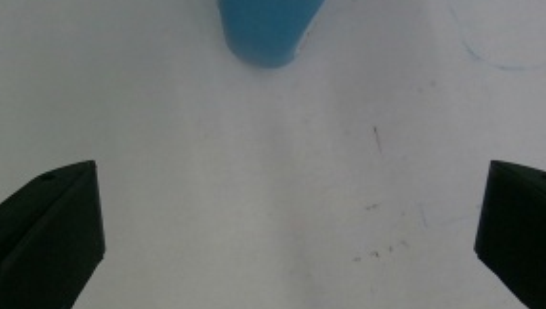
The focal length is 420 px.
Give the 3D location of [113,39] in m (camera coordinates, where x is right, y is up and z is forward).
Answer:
(-0.093, 0.067, 0.237)

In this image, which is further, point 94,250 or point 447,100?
point 447,100

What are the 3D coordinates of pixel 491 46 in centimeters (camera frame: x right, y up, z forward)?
(12.6, 6.3, 24.7)

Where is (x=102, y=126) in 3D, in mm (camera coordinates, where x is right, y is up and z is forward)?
(-101, 16, 238)

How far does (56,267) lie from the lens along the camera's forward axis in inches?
2.89

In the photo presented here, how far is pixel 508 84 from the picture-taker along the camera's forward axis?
9.75 inches

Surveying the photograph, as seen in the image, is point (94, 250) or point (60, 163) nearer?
point (94, 250)

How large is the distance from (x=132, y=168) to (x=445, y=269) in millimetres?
193

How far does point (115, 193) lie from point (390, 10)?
0.19 metres

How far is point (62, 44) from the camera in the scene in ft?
0.77

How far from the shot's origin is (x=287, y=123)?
243mm

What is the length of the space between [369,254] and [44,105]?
8.27 inches

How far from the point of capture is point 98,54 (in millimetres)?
237

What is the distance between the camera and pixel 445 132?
24.7cm

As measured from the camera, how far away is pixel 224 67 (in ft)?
0.79

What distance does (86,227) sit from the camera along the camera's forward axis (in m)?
0.09

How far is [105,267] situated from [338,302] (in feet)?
0.46

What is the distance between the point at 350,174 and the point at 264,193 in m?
0.05

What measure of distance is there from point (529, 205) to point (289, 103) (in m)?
0.17

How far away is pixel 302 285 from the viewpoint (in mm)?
245
